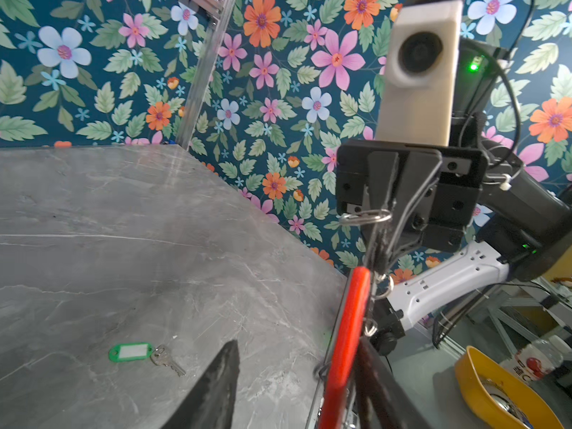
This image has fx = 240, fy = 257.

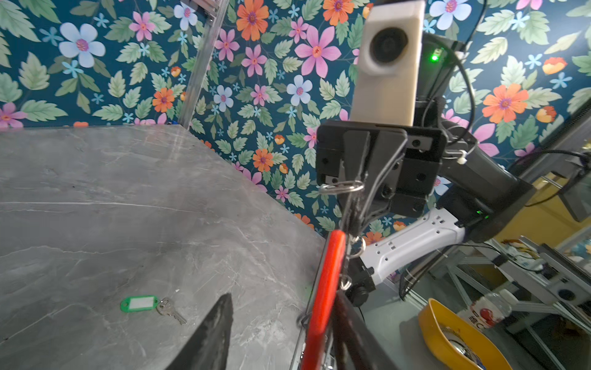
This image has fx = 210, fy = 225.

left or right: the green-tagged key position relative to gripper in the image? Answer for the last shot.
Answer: left
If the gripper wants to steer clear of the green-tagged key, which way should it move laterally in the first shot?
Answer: right
